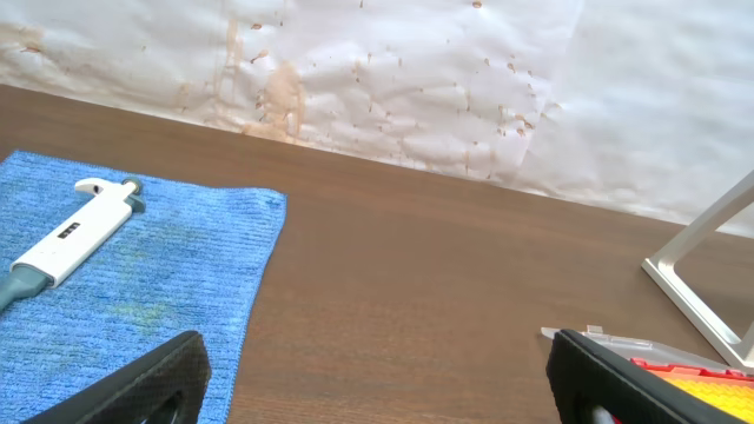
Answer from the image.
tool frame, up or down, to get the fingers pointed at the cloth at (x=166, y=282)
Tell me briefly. The gripper should go down.
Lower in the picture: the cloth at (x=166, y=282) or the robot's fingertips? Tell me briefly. The robot's fingertips are lower in the picture.
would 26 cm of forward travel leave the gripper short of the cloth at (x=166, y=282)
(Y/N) N.
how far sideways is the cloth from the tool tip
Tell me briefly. Roughly 17.8 cm to the left.
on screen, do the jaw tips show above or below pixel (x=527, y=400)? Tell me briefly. In the shot, the jaw tips are above pixel (x=527, y=400).
